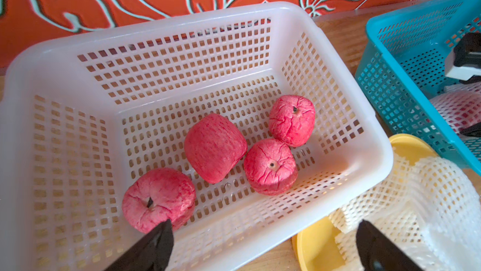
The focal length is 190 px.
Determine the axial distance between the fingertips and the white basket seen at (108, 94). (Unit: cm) The white basket seen at (108, 94) is 18.6 centimetres ahead.
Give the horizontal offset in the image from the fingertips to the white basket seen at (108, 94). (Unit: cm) 21.8 centimetres left, more or less.
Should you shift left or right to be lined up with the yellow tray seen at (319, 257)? Right.
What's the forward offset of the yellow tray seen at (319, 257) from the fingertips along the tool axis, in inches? Roughly 3.3 inches.
